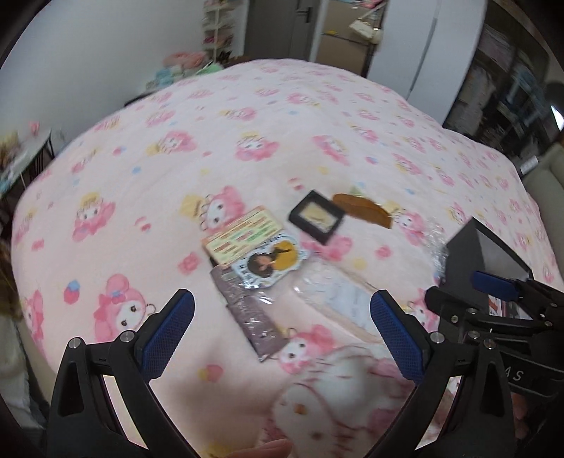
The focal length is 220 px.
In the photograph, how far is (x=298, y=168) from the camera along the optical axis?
0.392 metres

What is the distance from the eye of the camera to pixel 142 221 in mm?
272

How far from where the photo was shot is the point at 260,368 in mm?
209

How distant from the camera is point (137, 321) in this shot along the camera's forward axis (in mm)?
199

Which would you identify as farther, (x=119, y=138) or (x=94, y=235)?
(x=119, y=138)

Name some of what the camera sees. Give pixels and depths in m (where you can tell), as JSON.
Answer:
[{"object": "bookshelf", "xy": [511, 88]}, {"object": "dark grey box", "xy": [469, 261]}, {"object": "brown wooden comb", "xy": [363, 210], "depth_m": 0.377}, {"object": "small side table", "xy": [25, 155]}, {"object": "glittery grey packet", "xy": [254, 317], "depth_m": 0.245}, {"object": "clear plastic sleeve", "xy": [338, 299]}]

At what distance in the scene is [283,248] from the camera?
11.94 inches

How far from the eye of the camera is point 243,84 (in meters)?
0.657

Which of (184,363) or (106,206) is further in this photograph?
(106,206)

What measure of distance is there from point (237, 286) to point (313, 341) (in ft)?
0.382

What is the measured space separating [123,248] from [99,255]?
4.1cm

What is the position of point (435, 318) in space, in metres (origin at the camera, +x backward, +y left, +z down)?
(-0.266, -0.252, 0.144)

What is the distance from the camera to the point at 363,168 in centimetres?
44.7

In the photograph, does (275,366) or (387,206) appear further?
(387,206)

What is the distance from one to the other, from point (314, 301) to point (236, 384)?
0.467 ft

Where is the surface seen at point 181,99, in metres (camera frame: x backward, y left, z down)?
(-0.540, 0.311, -0.409)

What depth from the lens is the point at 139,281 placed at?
22.5cm

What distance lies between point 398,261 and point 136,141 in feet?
1.926
